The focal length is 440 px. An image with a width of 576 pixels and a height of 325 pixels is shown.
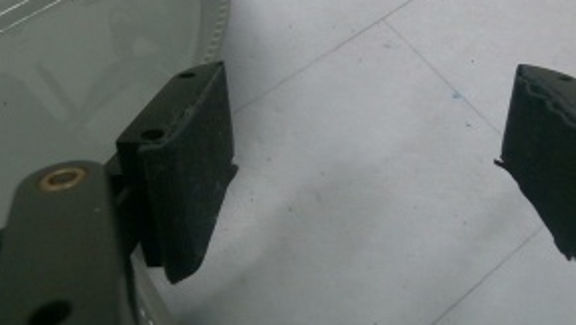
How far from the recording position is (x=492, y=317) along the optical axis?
0.382ft

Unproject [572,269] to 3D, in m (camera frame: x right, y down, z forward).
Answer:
(0.082, 0.031, 0.118)

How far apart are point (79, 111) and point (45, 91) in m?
0.02

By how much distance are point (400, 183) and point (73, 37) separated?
135 millimetres

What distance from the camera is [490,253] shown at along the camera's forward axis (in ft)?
0.40

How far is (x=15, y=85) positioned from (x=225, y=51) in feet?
0.25

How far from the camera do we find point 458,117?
5.50 inches

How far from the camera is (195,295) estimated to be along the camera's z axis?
131 millimetres

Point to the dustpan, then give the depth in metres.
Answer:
(37,65), 0.171 metres

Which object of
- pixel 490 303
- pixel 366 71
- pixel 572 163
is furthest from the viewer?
pixel 366 71

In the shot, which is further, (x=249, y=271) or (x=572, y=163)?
(x=249, y=271)

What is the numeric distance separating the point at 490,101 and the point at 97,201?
12.3 cm

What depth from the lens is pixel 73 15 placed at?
0.18 m

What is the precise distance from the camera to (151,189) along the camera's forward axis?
78 mm

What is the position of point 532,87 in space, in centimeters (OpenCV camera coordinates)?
(5.3, -1.6, 8.8)

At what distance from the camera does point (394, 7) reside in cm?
16.0

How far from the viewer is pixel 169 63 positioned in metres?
0.16

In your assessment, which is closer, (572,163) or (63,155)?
(572,163)
